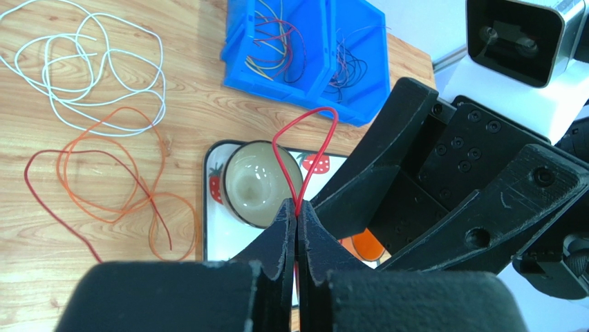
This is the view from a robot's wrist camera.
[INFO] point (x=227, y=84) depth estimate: 48.0 centimetres.
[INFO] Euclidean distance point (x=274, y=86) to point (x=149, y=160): 22.6 centimetres.
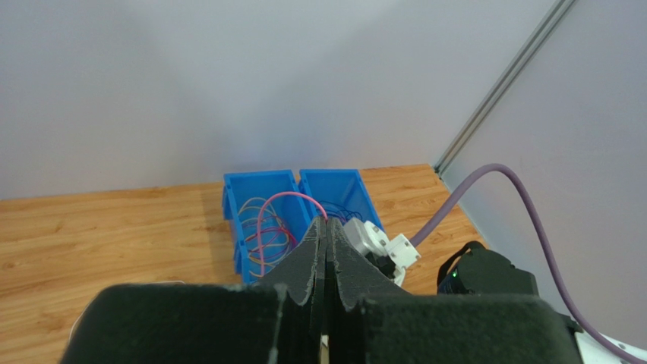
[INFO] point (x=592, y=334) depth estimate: 30.4 centimetres.
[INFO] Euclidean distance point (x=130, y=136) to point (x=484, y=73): 86.1 centimetres.
